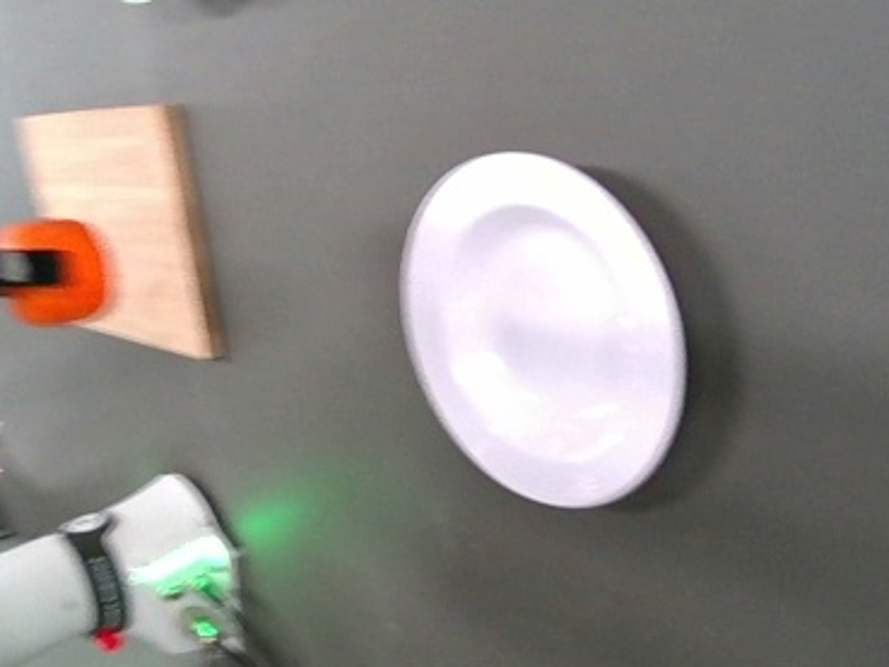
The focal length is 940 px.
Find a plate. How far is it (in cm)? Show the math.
Pixel: (536, 292)
Edges: (462, 168), (626, 495)
Span in pixels = sqrt((626 - 462)^2 + (495 - 168)^2) = 366 px
Real span: about 21.7 cm
Distance from the camera = focal length * real span / span in pixels = 940 * 21.7 / 366 = 55.7 cm
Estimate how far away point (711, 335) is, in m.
0.511
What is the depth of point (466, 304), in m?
0.611
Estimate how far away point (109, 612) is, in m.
0.959
